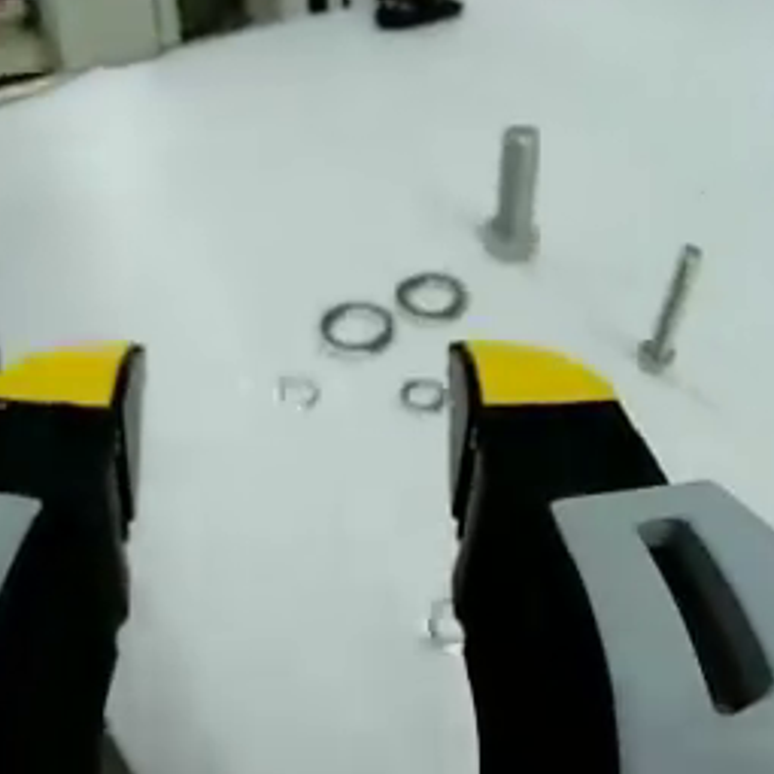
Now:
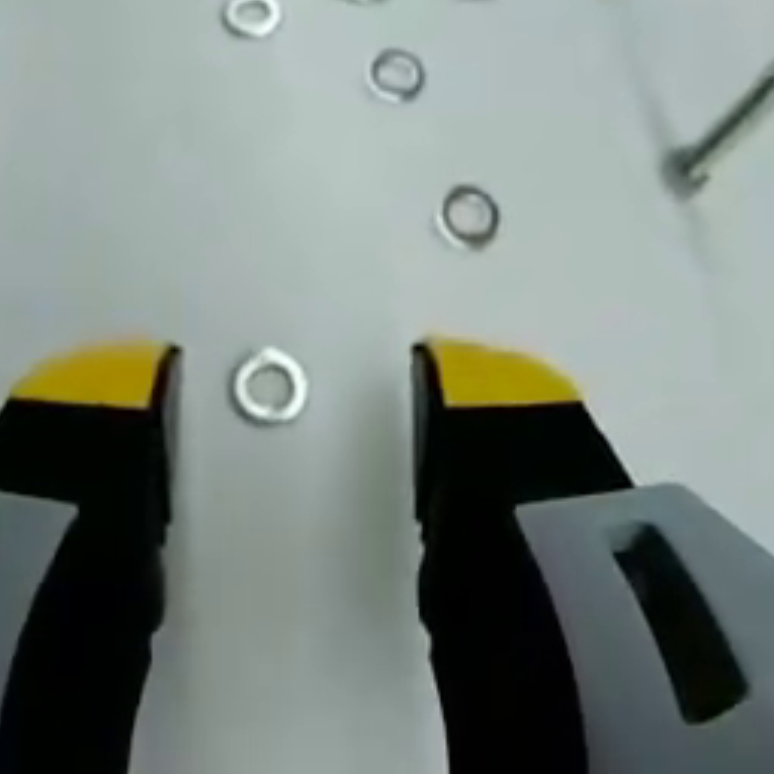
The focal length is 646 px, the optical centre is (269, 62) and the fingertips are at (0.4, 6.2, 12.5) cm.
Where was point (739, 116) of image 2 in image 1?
[675, 295]
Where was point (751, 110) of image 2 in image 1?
[681, 286]
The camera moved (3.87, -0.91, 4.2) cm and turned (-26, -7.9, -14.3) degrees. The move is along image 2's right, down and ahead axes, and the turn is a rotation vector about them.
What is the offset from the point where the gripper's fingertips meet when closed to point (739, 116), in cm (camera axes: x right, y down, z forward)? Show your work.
Same point in image 1: (675, 295)
Lens distortion: too large to triangulate
Estimated depth ≈ 14.4 cm
Right of the camera ≈ 13.0 cm
Down from the camera ≈ 1.5 cm
From the fingertips = (right, down, depth) - fingertips = (13.0, 1.5, 14.4) - (0.4, 6.2, 12.5) = (12.6, -4.7, 1.9) cm
Is that point where the fingertips would close? no
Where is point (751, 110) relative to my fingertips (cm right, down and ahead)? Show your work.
Same point in image 1: (681, 286)
Lens distortion: too large to triangulate
Estimated depth ≈ 13.9 cm
Right of the camera ≈ 13.0 cm
Down from the camera ≈ 1.3 cm
From the fingertips = (right, down, depth) - fingertips = (13.0, 1.3, 13.9) - (0.4, 6.2, 12.5) = (12.6, -4.9, 1.4) cm
Is that point where the fingertips would close? no
